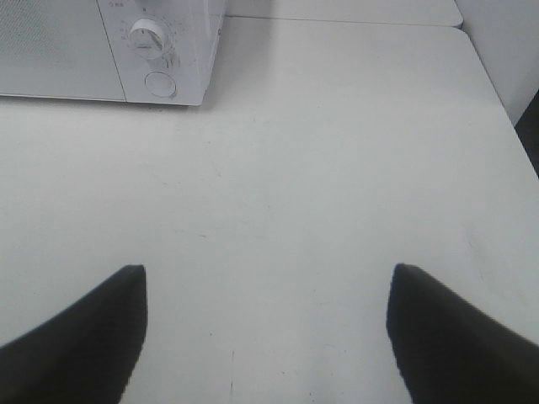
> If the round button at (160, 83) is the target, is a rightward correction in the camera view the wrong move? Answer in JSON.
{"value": "yes"}
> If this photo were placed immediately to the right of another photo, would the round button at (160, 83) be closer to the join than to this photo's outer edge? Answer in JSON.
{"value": "yes"}
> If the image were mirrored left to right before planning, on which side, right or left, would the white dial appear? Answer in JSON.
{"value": "right"}
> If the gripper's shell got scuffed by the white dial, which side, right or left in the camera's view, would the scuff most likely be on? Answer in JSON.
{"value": "left"}
